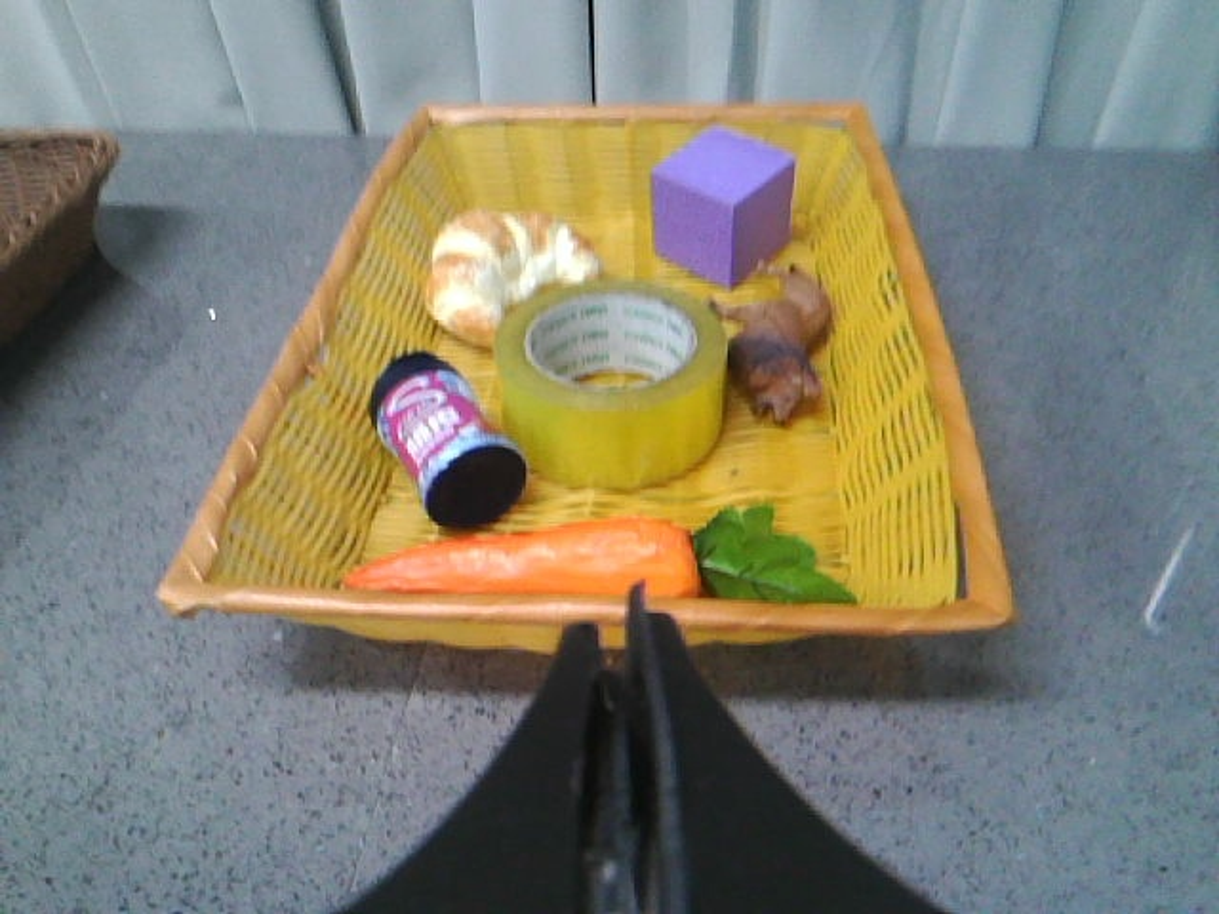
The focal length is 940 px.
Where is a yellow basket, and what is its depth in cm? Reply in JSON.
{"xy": [873, 475], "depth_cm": 40.8}
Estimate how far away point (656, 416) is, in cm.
40.7
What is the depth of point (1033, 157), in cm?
69.8
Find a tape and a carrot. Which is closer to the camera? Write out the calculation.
Tape: at (612, 366), depth ≈ 49.7 cm
Carrot: at (606, 553), depth ≈ 35.8 cm
Depths: 35.8 < 49.7
Closer to the camera: carrot
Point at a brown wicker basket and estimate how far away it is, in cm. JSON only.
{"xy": [52, 170], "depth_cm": 61.2}
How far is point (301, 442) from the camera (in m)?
0.406
